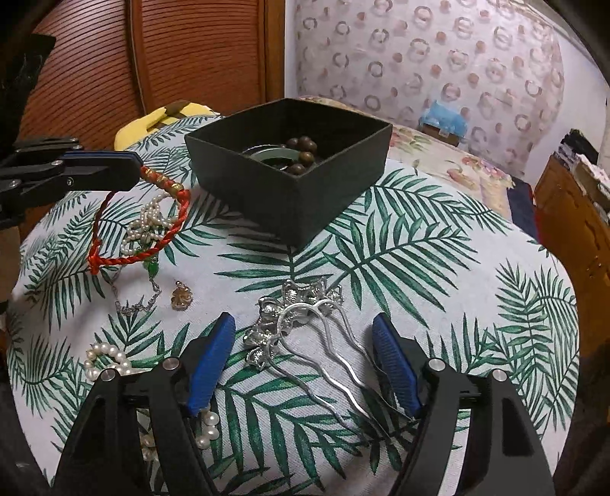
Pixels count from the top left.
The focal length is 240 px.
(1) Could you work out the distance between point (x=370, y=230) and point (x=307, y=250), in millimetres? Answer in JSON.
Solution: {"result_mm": 51}
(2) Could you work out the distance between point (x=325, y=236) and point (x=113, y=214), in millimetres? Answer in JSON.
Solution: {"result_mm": 222}
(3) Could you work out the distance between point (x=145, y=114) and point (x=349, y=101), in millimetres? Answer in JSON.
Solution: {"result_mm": 1704}
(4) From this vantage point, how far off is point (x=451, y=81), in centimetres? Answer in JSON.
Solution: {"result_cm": 114}
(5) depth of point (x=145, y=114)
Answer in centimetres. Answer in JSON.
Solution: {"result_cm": 63}
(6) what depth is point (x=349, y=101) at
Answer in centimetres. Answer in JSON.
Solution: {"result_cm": 172}
